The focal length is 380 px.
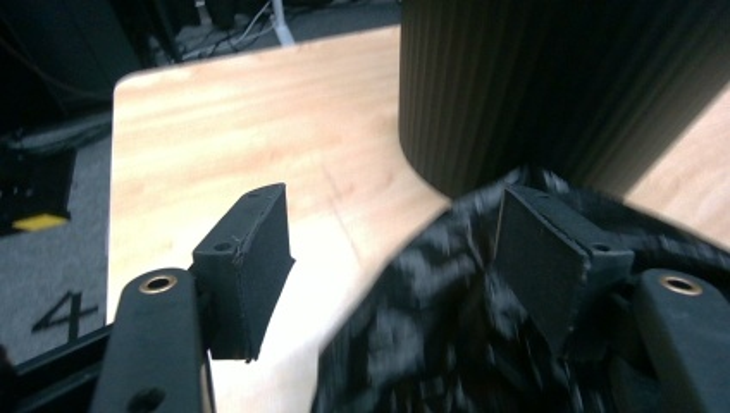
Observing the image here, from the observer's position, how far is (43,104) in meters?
1.169

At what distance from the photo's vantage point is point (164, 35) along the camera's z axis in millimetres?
1364

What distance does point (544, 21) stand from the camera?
0.157 meters

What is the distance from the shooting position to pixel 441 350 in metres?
0.153

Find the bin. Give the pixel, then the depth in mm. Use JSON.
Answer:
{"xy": [551, 85], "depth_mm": 175}

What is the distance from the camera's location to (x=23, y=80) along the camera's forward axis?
43.33 inches

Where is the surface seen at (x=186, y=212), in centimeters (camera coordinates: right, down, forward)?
(-13.0, 0.4, 27.2)

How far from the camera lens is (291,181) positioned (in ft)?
0.965

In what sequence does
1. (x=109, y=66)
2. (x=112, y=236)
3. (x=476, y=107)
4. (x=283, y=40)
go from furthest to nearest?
(x=283, y=40) → (x=109, y=66) → (x=112, y=236) → (x=476, y=107)

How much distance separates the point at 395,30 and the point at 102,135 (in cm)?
133.6

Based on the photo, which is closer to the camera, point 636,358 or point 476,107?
point 636,358

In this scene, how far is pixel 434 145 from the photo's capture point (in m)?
0.256

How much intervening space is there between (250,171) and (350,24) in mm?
1920

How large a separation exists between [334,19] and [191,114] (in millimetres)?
1906

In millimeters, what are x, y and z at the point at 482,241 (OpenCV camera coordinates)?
(56, 17, 178)

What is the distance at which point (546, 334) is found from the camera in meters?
0.083

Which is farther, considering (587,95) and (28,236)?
(28,236)

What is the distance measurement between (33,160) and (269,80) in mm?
1262

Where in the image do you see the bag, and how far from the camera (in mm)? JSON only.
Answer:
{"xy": [431, 317], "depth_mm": 160}
